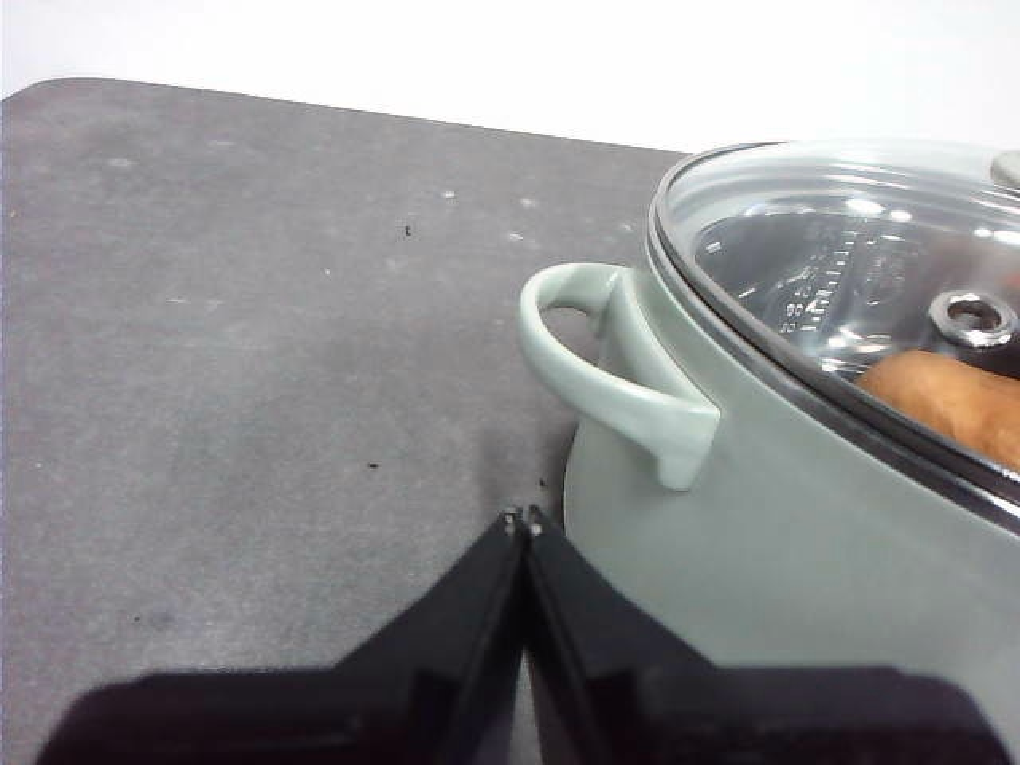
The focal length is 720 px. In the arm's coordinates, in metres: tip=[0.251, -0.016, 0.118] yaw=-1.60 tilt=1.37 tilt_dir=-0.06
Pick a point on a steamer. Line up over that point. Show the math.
Steamer: at (765, 528)
Where the gripper would land: below the picture
Offset right in the picture ≈ 0.058 m
Offset up in the picture ≈ 0.023 m
Picture right, in the arm's axes = (cos(yaw), sin(yaw)) = (cos(-1.60), sin(-1.60)) = (-0.029, -1.000)
Picture up, in the arm's axes = (-sin(yaw), cos(yaw)) = (1.000, -0.029)
Move = offset right * picture right + offset up * picture up = 0.058 * (-0.029, -1.000) + 0.023 * (1.000, -0.029) = (0.021, -0.059) m
Target = tip + move = (0.251, -0.016) + (0.021, -0.059) = (0.272, -0.075) m
Distance to move = sqrt(0.021^2 + (-0.059)^2) = 0.063 m
Lined up already (within 0.02 m)? 0.063 >= 0.02, so no
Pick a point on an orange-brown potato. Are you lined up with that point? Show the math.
Orange-brown potato: at (949, 400)
Where the gripper would land: below the picture
Offset right in the picture ≈ 0.141 m
Offset up in the picture ≈ 0.095 m
Picture right, in the arm's axes = (cos(yaw), sin(yaw)) = (cos(-1.60), sin(-1.60)) = (-0.029, -1.000)
Picture up, in the arm's axes = (-sin(yaw), cos(yaw)) = (1.000, -0.029)
Move = offset right * picture right + offset up * picture up = 0.141 * (-0.029, -1.000) + 0.095 * (1.000, -0.029) = (0.091, -0.144) m
Target = tip + move = (0.251, -0.016) + (0.091, -0.144) = (0.342, -0.160) m
Distance to move = sqrt(0.091^2 + (-0.144)^2) = 0.170 m
Lined up (within 0.02 m)? 0.170 >= 0.02, so no
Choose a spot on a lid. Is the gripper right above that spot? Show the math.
Lid: at (861, 271)
Where the gripper would land: below the picture
Offset right in the picture ≈ 0.145 m
Offset up in the picture ≈ 0.181 m
Picture right, in the arm's axes = (cos(yaw), sin(yaw)) = (cos(-1.60), sin(-1.60)) = (-0.029, -1.000)
Picture up, in the arm's axes = (-sin(yaw), cos(yaw)) = (1.000, -0.029)
Move = offset right * picture right + offset up * picture up = 0.145 * (-0.029, -1.000) + 0.181 * (1.000, -0.029) = (0.177, -0.150) m
Target = tip + move = (0.251, -0.016) + (0.177, -0.150) = (0.428, -0.166) m
Distance to move = sqrt(0.177^2 + (-0.150)^2) = 0.232 m
Lined up (within 0.02 m)? 0.232 >= 0.02, so no
